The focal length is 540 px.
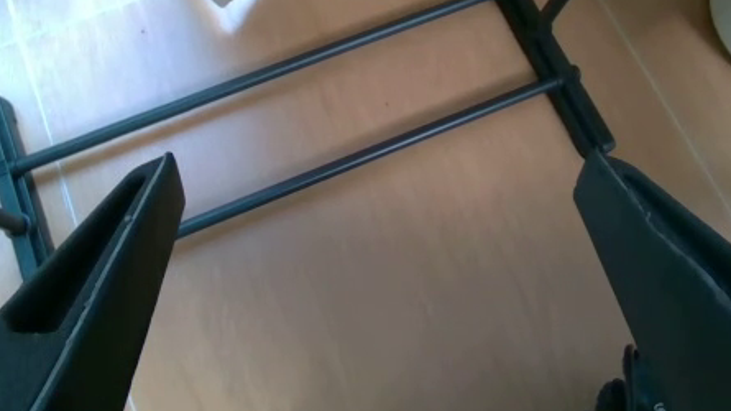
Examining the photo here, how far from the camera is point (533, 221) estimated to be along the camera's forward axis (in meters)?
0.73

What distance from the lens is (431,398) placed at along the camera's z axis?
66.6cm

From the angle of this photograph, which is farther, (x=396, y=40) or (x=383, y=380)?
(x=396, y=40)

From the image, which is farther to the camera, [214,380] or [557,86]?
[557,86]

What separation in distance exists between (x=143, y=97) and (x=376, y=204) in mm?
354

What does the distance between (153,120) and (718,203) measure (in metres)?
0.78

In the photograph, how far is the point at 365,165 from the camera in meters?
0.73

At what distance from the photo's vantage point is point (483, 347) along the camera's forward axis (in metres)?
0.69

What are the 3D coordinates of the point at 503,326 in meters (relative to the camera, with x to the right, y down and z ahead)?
(0.173, 0.152, 0.694)

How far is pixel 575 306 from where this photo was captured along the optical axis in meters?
0.71

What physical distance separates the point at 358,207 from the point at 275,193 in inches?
4.40

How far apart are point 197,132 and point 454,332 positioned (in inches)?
16.95

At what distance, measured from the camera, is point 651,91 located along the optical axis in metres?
0.79

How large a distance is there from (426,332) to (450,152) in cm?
24.5

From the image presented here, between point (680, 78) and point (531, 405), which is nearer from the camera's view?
point (531, 405)

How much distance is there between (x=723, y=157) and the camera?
77.2 centimetres

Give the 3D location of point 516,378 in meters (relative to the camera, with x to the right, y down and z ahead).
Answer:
(0.186, 0.215, 0.681)

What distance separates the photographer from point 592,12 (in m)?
0.82

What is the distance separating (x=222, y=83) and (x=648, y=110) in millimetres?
604

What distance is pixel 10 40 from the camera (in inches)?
28.83

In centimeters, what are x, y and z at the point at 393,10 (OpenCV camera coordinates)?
(3.9, -29.0, 79.3)
